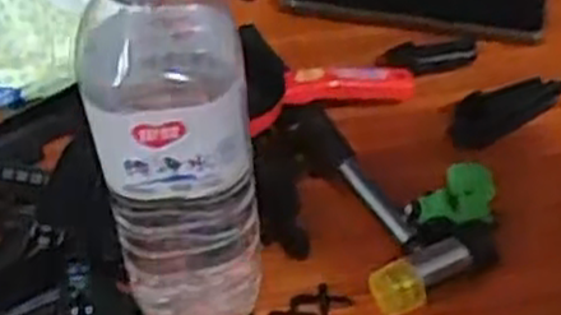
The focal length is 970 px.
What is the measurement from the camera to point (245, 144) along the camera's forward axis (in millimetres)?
378

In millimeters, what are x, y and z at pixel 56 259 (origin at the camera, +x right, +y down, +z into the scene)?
(-108, 49, 465)

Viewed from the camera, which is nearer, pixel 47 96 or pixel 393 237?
pixel 393 237

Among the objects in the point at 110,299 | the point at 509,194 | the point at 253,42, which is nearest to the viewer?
the point at 110,299

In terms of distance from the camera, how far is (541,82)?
1.861 feet

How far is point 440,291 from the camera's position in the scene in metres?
0.473

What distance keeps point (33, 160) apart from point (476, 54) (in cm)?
26.7

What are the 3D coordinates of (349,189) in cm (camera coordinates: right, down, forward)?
(3.7, 1.7, 51.9)

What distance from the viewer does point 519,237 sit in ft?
1.647

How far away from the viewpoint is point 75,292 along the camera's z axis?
459 mm

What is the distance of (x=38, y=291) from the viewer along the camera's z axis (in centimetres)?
45.6

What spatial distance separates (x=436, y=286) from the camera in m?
0.472

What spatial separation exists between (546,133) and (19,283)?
0.971 ft

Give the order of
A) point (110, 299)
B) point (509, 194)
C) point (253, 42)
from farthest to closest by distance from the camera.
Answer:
point (253, 42) → point (509, 194) → point (110, 299)

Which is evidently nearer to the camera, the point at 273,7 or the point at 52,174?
the point at 52,174

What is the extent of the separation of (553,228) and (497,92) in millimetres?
92

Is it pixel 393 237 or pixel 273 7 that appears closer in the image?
pixel 393 237

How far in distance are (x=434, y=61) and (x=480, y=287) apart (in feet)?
0.520

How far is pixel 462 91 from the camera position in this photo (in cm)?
57.3

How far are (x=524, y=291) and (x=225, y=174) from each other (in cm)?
17.9

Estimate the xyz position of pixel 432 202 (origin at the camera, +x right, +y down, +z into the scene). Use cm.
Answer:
(7.6, 2.2, 49.3)

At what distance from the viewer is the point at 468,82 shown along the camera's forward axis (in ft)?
1.887

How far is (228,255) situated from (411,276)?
0.094 m
